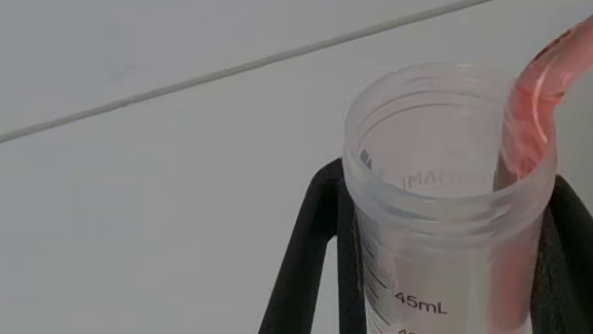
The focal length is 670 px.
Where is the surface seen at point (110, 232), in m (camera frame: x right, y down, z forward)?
(-0.101, 0.037, 0.385)

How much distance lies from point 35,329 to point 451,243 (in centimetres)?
32.2

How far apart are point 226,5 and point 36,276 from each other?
7.78 inches

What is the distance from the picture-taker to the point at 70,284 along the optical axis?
37.6cm

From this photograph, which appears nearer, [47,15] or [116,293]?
[116,293]

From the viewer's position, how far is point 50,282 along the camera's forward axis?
0.379 m

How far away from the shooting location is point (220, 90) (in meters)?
0.412

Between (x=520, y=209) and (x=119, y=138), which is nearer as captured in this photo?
(x=520, y=209)

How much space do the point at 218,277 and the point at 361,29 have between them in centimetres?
17.3

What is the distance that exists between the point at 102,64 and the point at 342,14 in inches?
5.97

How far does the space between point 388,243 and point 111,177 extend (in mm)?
318

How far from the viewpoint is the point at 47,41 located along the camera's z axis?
449mm

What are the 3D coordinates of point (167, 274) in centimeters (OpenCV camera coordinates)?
(-6.8, 5.9, 36.8)

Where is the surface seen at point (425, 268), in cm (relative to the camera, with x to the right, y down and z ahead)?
(2.1, 1.6, 10.4)

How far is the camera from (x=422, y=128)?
4.98 inches

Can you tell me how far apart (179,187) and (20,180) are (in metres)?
0.095

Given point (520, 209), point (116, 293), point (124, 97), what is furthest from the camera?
point (124, 97)

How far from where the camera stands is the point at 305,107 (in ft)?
1.302

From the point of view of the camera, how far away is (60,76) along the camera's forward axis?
43.5 cm

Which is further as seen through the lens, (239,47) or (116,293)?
(239,47)

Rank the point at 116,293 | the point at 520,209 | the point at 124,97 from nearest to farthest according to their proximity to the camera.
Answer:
the point at 520,209 < the point at 116,293 < the point at 124,97

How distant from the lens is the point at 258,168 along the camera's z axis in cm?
38.6

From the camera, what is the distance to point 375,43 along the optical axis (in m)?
0.407
